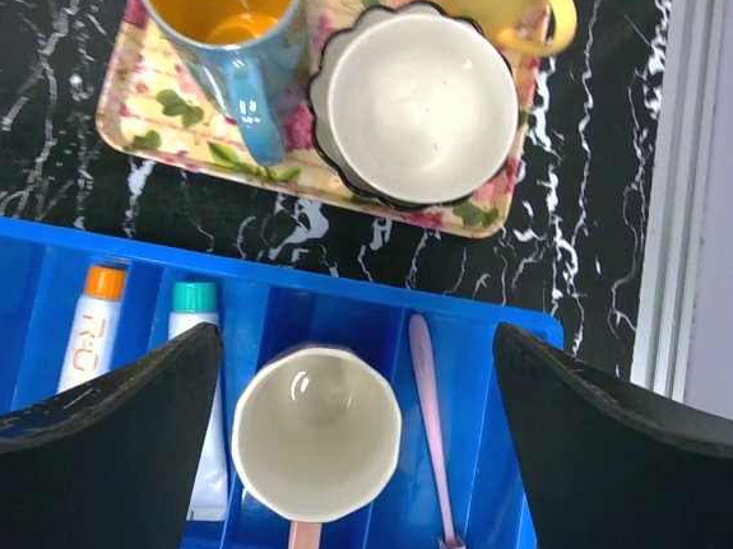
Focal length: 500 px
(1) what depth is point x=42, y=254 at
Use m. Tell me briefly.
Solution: Maybe 0.338 meters.
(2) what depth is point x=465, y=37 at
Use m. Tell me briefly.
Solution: Maybe 0.301 meters.
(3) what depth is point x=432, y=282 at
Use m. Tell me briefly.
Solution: Maybe 0.369 meters.
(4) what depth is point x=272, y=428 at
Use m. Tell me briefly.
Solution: Maybe 0.279 meters.
